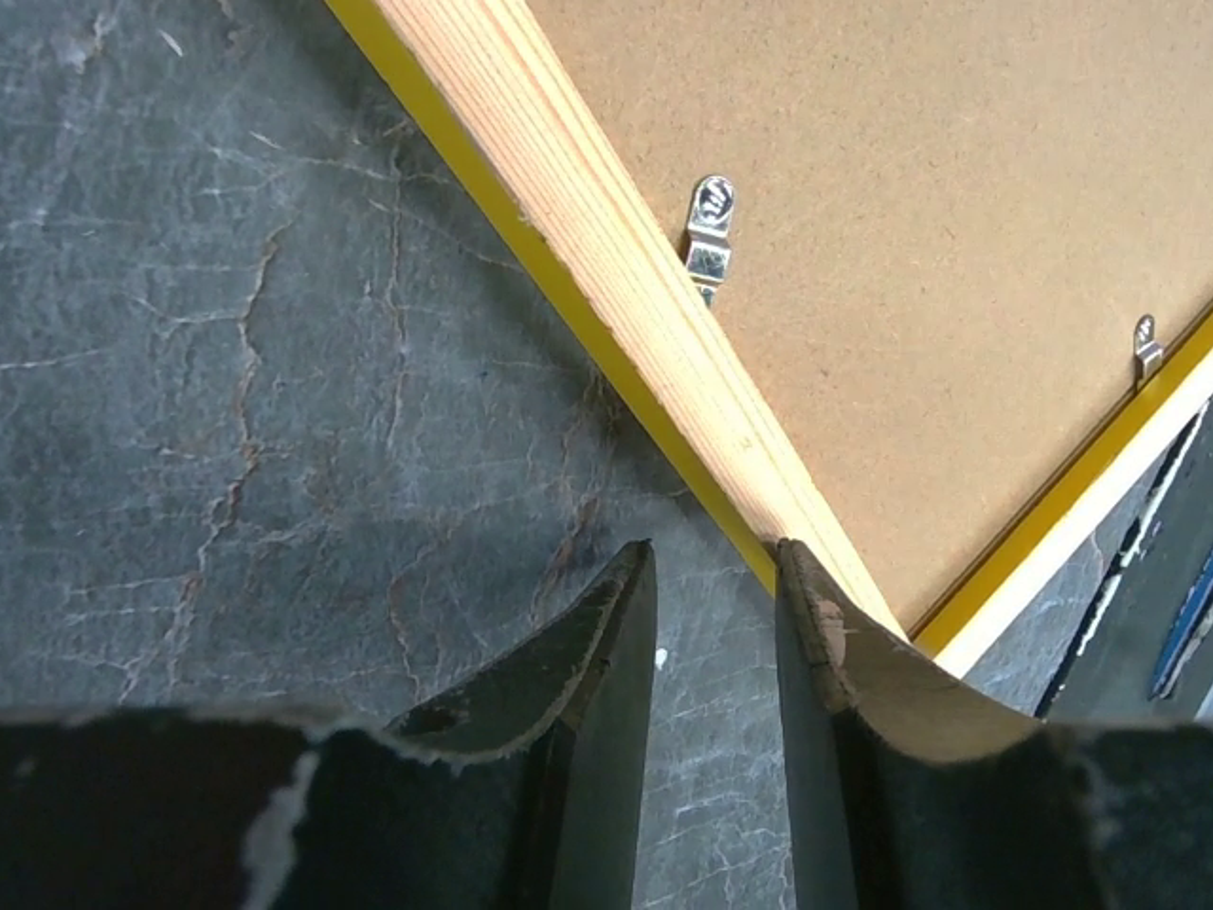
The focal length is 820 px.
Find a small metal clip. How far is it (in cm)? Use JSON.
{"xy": [1147, 349], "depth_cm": 21.1}
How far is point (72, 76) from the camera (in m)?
0.090
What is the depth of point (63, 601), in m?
0.107
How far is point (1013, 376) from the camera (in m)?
0.188
